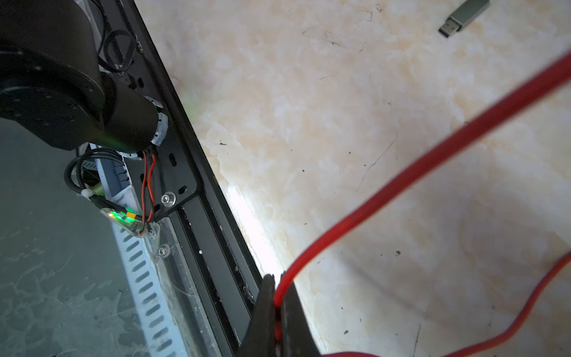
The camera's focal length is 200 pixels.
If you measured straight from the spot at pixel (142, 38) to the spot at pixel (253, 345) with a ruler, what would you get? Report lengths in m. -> roughly 0.357 m
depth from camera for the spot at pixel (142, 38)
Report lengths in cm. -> roughly 27.7 cm
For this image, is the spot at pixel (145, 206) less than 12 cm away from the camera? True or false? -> false
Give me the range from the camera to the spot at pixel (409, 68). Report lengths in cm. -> roughly 19.9 cm
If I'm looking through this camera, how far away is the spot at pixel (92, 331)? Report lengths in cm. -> roughly 21.2 cm
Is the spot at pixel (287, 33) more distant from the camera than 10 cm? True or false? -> true
